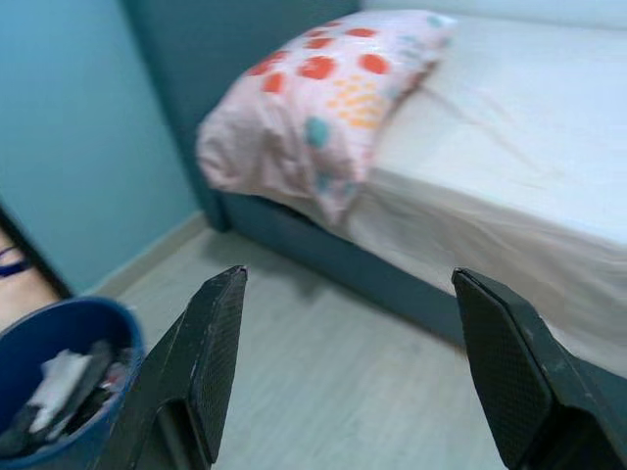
Input: Which is nearer to us in this shot, point column 558, row 446 or point column 373, row 146? Tell me briefly.
Output: Looks like point column 558, row 446.
Input: Point column 379, row 322 farther than point column 563, row 399 by? Tell me briefly.
Output: Roughly 36.5 in.
Input: Estimate depth: point column 435, row 409. Tell me briefly.
Output: Its depth is about 32.6 in.
Input: What's the depth to point column 294, row 316? Tell me briefly.
Output: Looks like 40.6 in.
